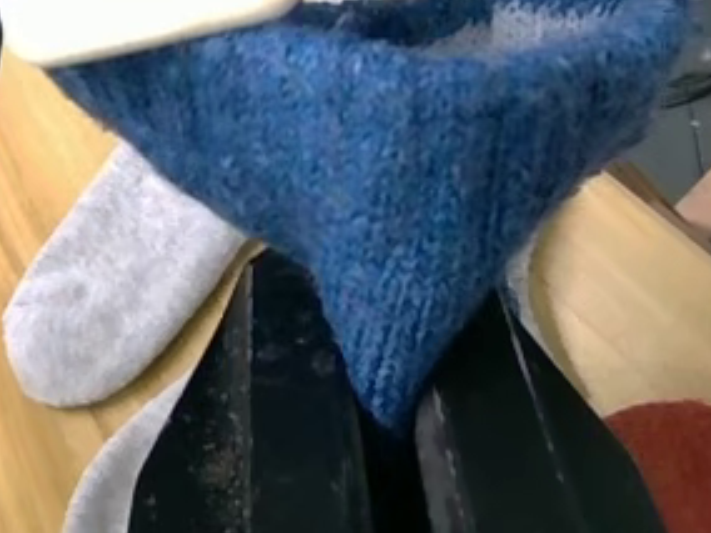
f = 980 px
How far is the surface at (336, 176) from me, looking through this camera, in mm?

The depth is 65 mm.

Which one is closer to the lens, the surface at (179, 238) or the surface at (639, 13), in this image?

The nearer one is the surface at (639, 13).

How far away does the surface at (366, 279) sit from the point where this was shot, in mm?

It's 67 mm away.

